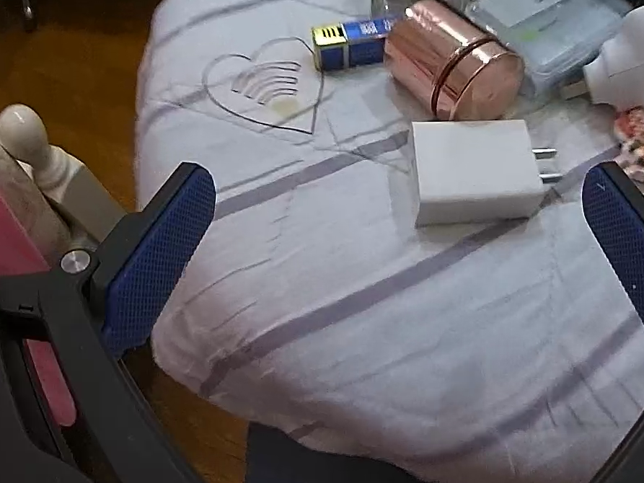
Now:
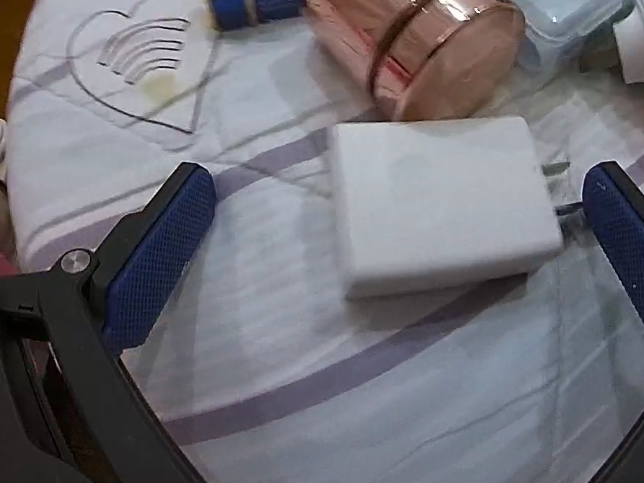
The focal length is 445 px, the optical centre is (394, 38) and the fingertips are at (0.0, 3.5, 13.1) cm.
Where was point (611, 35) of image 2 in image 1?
[582, 72]
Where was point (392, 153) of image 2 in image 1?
[445, 138]
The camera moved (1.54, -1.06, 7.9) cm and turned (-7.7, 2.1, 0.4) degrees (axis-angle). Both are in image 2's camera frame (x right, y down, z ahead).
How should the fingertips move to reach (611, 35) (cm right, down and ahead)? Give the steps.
Same point in image 1: (582, 72)
Lens distortion: large, but it has little effect on this depth
Corrected for the turn = (582, 72) rotated by (7.7, -2.1, -0.4) degrees = (563, 11)
Disparity in x = 563 - 611 = -48 px
Pixels from centre = 563 - 394 = 169 px
Depth = (focal length * move right - pixels from centre * move ahead) / disparity = (445 * 1.54 - 169 * 7.9) / (-48) = (685.3 - 1335.1) / (-48) = -649.8 / (-48) = 13.5 cm
Right of the camera ≈ 7.1 cm
Down from the camera ≈ -0.1 cm
Offset = (right, down, depth) - fingertips = (7.1, -0.1, 13.5) - (0.0, 3.5, 13.1) = (7.1, -3.6, 0.4) cm
Would the fingertips close on that exact spot? no
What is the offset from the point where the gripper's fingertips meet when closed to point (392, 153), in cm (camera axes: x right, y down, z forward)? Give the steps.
Same point in image 1: (445, 138)
Lens distortion: small
Corrected for the turn = (445, 138) rotated by (7.7, -2.1, -0.4) degrees = (428, 76)
Disparity in y = 76 - 153 = -77 px
Pixels from centre = 76 - 38 = 38 px
Depth = (focal length * move down - pixels from centre * move ahead) / disparity = (445 * (-1.06) - 38 * 7.9) / (-77) = (-471.7 - 300.2) / (-77) = -771.9 / (-77) = 10.0 cm
Right of the camera = (x - centre x) * depth / focal length = (392 - 394) * 10.0 / 445 = 0.0 cm
Down from the camera = (y - centre y) * depth / focal length = (153 - 38) * 10.0 / 445 = 2.6 cm
Offset = (right, down, depth) - fingertips = (0.0, 2.6, 10.0) - (0.0, 3.5, 13.1) = (0.0, -0.9, -3.1) cm
Would the fingertips close on that exact spot? maybe
